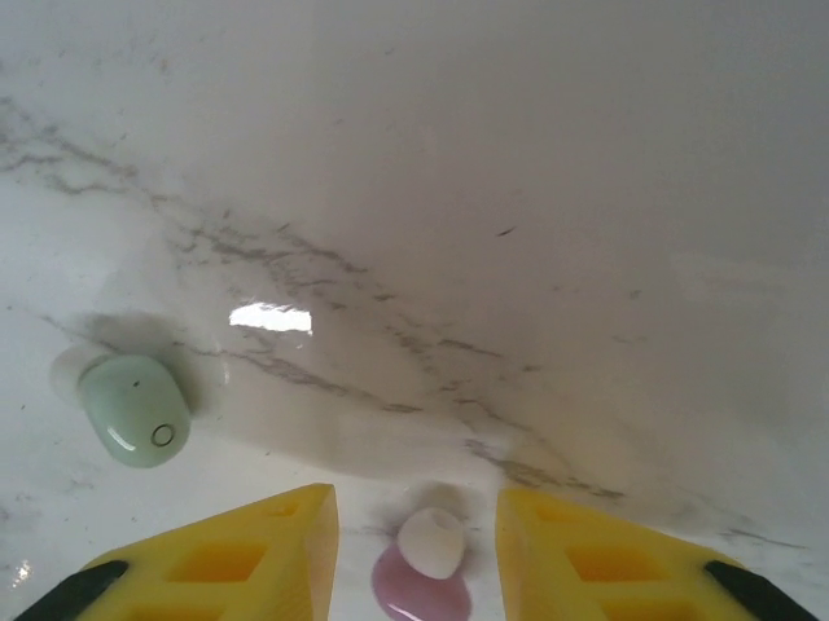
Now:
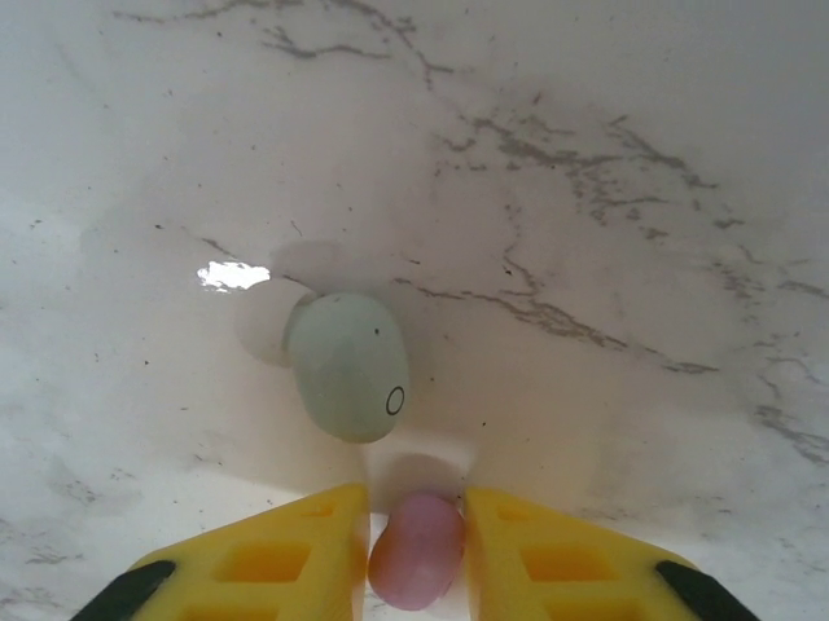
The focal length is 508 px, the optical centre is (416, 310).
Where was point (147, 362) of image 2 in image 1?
[23, 407]
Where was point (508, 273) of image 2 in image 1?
[246, 337]
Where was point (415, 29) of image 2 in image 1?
[136, 173]
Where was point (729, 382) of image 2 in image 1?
[435, 419]
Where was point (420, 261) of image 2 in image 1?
[185, 330]
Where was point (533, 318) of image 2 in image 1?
[274, 371]
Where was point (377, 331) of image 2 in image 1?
[136, 384]
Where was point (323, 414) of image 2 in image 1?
[108, 446]
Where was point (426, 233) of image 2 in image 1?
[183, 309]
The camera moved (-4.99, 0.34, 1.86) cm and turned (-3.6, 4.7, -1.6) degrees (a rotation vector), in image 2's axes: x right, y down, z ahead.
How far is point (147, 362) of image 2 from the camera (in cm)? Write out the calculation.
In image 1: (23, 407)
Lens distortion: small
Without the rotation = (23, 407) rotated by (3.6, -4.7, 1.6) degrees = (-46, 368)
Disparity in x = -46 - 147 = -193 px
Pixels from centre = -46 - 416 = -462 px
Depth = (focal length · move right - pixels from centre · move ahead) / disparity = (508 · (-4.99) - (-462) · 1.86) / (-193) = (-2534.92 - (-859.32)) / (-193) = -1675.6 / (-193) = 8.7 cm
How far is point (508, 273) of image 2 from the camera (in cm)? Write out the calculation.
In image 1: (246, 337)
Lens distortion: small
Without the rotation = (246, 337) rotated by (3.6, -4.7, 1.6) degrees = (198, 300)
Disparity in x = 198 - 508 = -310 px
Pixels from centre = 198 - 416 = -218 px
Depth = (focal length · move right - pixels from centre · move ahead) / disparity = (508 · (-4.99) - (-218) · 1.86) / (-310) = (-2534.92 - (-405.48)) / (-310) = -2129.44 / (-310) = 6.9 cm
